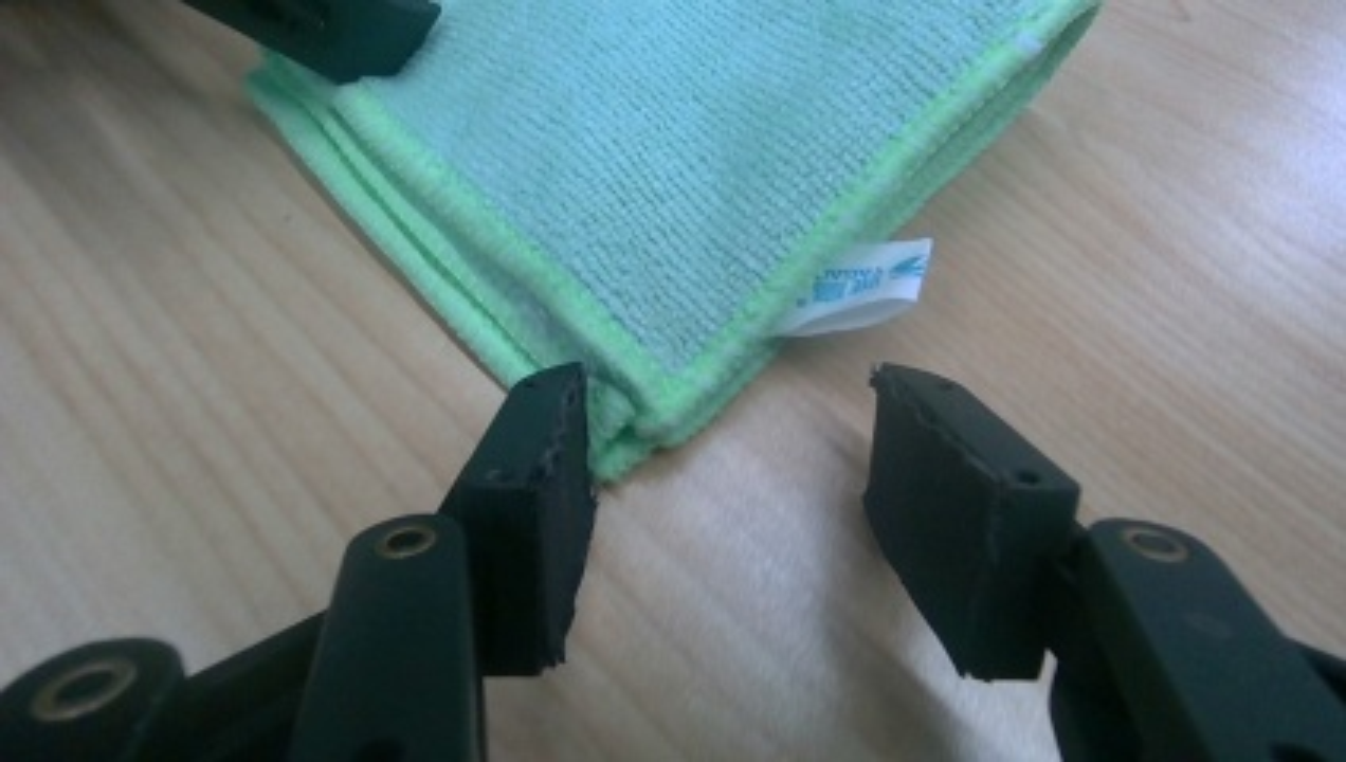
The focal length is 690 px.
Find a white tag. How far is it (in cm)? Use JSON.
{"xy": [868, 290], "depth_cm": 10.7}
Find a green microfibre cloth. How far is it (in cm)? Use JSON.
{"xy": [611, 169], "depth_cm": 11.6}
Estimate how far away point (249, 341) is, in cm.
12.4
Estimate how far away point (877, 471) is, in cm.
8.9
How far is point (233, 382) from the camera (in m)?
0.120
